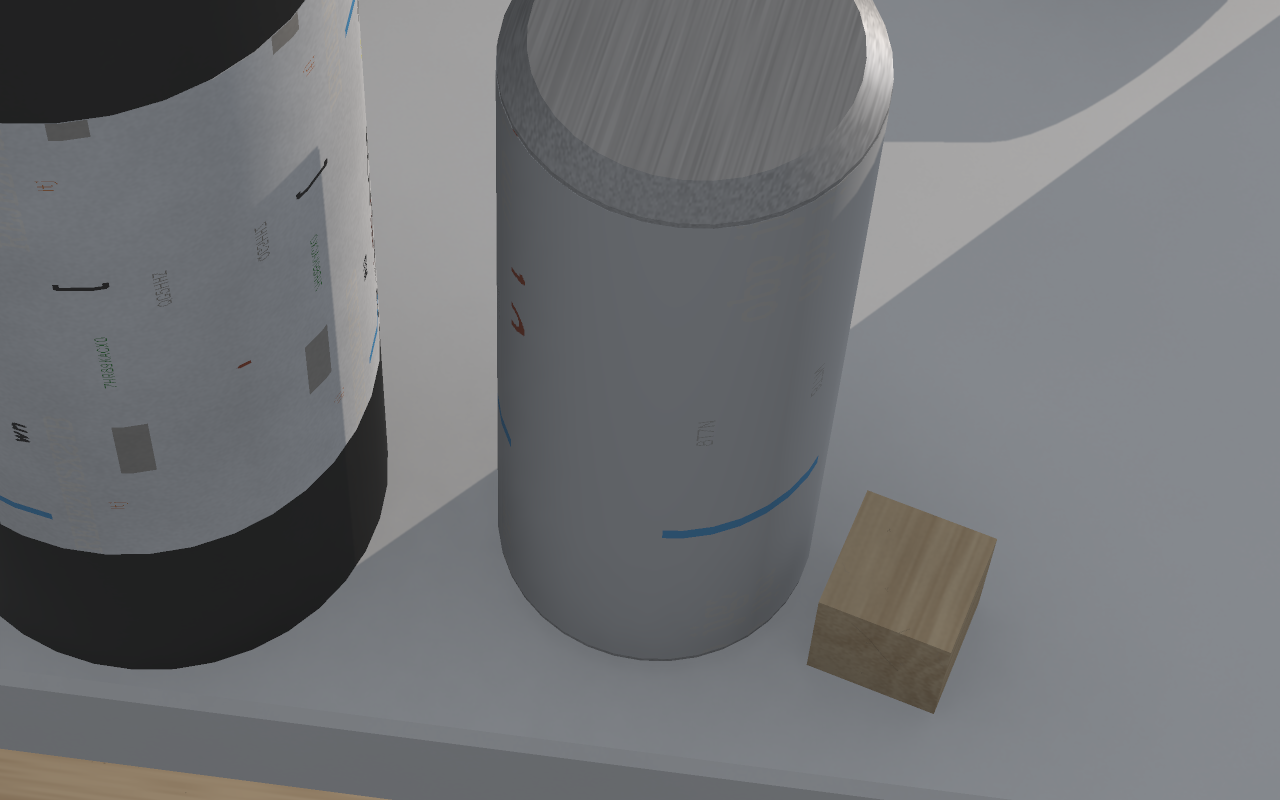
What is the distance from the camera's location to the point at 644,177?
1.261 ft

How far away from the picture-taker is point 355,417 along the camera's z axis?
46.8 centimetres

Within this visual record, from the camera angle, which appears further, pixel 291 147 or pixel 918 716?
pixel 918 716

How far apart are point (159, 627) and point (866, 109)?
0.157 m

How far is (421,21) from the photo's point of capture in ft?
1.854

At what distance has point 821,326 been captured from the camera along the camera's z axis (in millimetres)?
422

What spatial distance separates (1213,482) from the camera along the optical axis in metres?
0.519

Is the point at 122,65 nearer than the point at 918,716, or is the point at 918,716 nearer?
the point at 122,65

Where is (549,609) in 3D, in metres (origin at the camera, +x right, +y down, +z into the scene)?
(-0.015, 0.034, 0.491)

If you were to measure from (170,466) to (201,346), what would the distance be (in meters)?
0.030

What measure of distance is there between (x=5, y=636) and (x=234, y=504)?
0.209 ft

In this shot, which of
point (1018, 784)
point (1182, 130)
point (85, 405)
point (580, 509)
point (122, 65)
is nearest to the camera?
point (122, 65)

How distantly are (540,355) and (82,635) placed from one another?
0.104m

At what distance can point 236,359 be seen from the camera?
423 millimetres

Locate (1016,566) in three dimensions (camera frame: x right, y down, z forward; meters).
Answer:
(0.064, 0.028, 0.509)

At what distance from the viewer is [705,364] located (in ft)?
1.359

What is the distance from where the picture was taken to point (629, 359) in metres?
0.415
